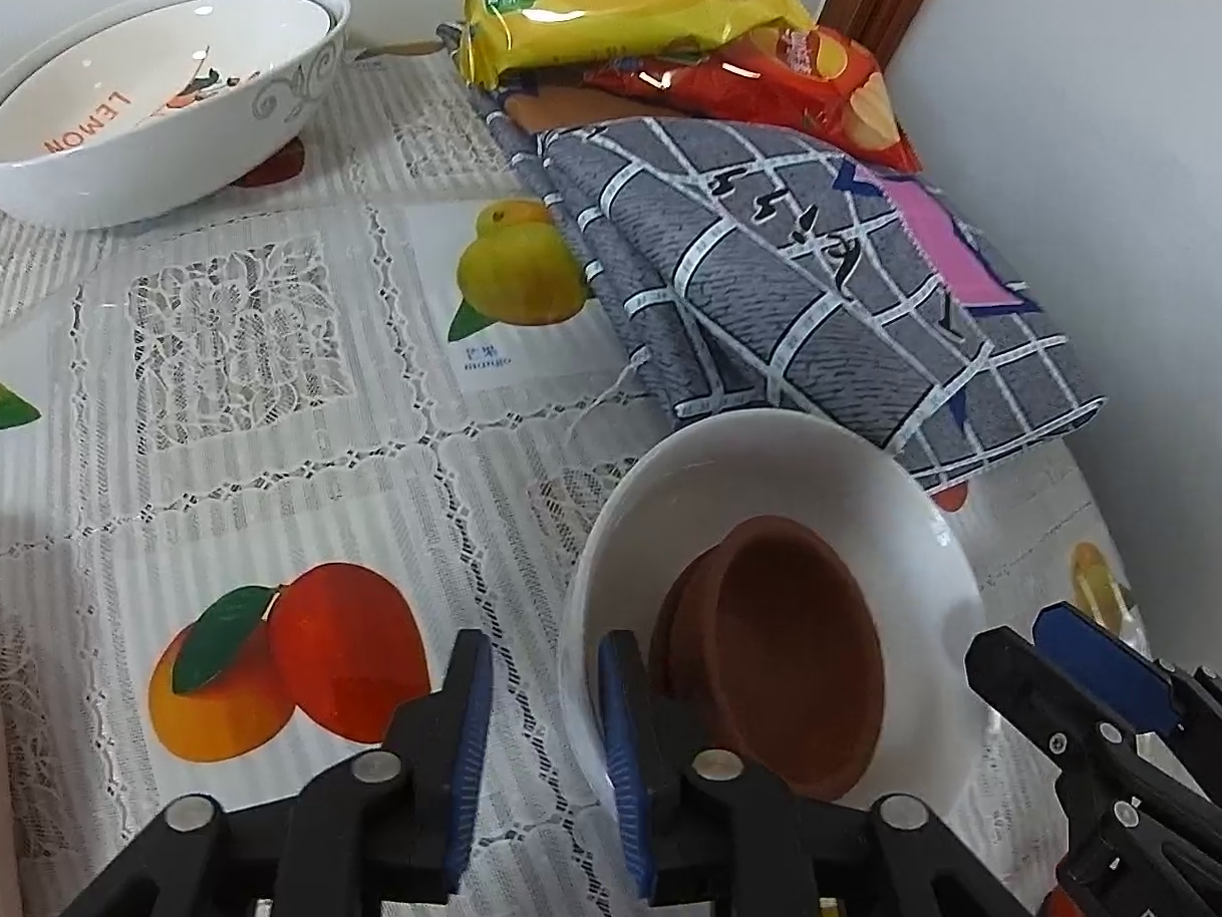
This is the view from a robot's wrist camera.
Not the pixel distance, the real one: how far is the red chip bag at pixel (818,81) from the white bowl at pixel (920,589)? approx 29.2 cm
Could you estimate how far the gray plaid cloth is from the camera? 17.4 cm.
